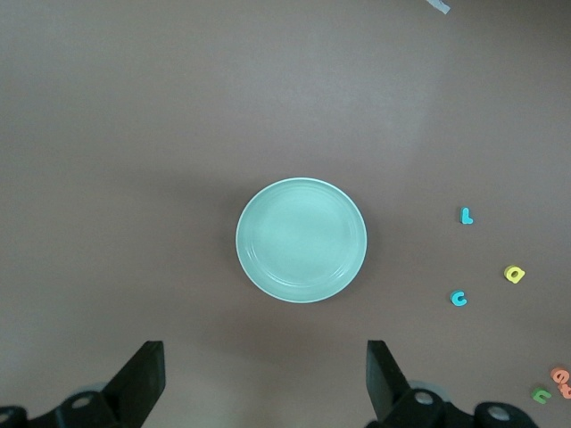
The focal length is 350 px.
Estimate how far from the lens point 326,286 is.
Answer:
The depth of point 326,286 is 547 millimeters.
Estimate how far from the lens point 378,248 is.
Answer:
The depth of point 378,248 is 545 millimeters.
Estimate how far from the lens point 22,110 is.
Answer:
The depth of point 22,110 is 519 millimeters.
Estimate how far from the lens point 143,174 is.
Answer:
The depth of point 143,174 is 533 millimeters.
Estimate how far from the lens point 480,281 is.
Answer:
The depth of point 480,281 is 550 millimeters.
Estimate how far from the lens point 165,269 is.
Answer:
The depth of point 165,269 is 567 millimeters.
